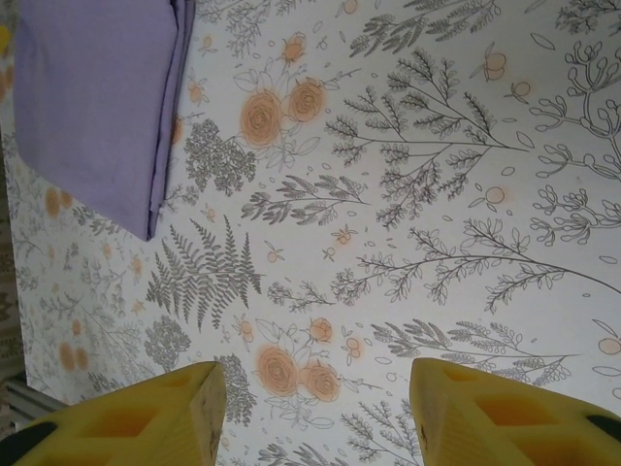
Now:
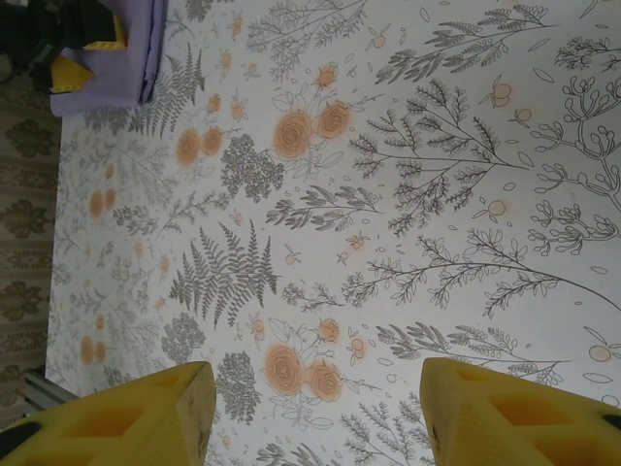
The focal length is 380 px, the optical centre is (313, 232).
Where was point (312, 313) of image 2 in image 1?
[302, 312]
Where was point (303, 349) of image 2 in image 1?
[295, 349]
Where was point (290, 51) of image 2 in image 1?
[249, 21]
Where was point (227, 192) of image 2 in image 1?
[195, 186]
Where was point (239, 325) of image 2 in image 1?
[225, 327]
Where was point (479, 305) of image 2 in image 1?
[480, 300]
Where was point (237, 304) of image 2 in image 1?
[220, 305]
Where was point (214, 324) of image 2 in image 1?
[199, 327]
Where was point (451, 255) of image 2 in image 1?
[447, 248]
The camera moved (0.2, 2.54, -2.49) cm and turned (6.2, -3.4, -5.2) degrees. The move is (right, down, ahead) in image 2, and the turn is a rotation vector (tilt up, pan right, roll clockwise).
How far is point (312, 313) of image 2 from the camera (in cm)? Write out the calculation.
In image 1: (302, 312)
Lens distortion: small
With the camera's turn undone = (302, 312) rotated by (-6.2, 3.4, 5.2) degrees = (315, 356)
Disparity in y = 356 − 313 = 43 px
Pixels from centre = 356 − 232 = 124 px
Depth = (focal length × move down − pixels from centre × move ahead) ÷ disparity = (380 × 2.54 − 124 × (-2.49)) ÷ 43 = (965.2 − (-308.76)) ÷ 43 = 1273.96 ÷ 43 = 29.6 cm
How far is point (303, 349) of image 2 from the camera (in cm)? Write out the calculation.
In image 1: (295, 349)
Lens distortion: small
With the camera's turn undone = (295, 349) rotated by (-6.2, 3.4, 5.2) degrees = (304, 394)
Disparity in y = 394 − 349 = 45 px
Pixels from centre = 394 − 232 = 162 px
Depth = (focal length × move down − pixels from centre × move ahead) ÷ disparity = (380 × 2.54 − 162 × (-2.49)) ÷ 45 = (965.2 − (-403.38)) ÷ 45 = 1368.58 ÷ 45 = 30.4 cm
